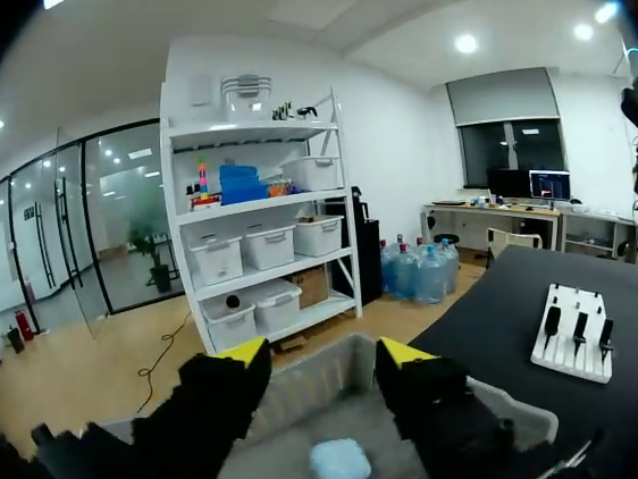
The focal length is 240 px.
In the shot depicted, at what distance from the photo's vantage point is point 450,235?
2347mm

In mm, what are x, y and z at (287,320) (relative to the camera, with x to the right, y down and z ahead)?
(-205, 527, 1485)

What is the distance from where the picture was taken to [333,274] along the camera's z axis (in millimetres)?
2055

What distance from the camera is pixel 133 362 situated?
127.3cm

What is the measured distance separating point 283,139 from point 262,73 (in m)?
0.691

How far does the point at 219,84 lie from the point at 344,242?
5.357ft

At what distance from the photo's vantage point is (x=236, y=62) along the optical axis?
1.531m

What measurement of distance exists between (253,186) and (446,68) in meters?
2.821

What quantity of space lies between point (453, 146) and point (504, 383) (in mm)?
3437

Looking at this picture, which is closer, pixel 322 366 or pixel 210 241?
pixel 322 366

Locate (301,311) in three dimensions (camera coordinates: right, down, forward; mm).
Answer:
(-129, 522, 1678)

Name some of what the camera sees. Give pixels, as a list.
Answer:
- case [342, 464]

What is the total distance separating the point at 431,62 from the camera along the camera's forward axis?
2036 mm

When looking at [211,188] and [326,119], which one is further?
[326,119]

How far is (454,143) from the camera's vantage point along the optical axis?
2781 mm

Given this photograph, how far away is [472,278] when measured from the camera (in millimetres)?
2021

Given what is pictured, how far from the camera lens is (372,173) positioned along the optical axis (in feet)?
7.574

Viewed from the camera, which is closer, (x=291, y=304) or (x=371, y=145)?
(x=291, y=304)
